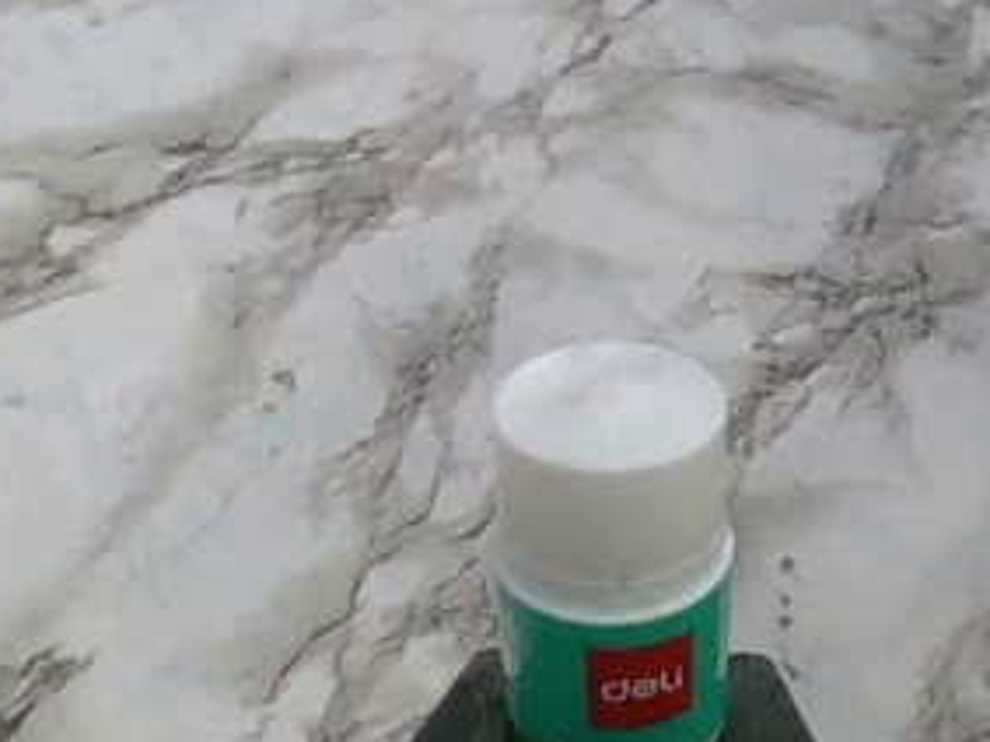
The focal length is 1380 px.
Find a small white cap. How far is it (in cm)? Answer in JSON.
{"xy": [606, 425], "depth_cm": 9.8}
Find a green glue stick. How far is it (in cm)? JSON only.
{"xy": [617, 551], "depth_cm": 10.1}
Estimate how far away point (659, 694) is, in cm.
11.0
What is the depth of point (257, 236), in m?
0.437
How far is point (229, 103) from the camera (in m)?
0.458
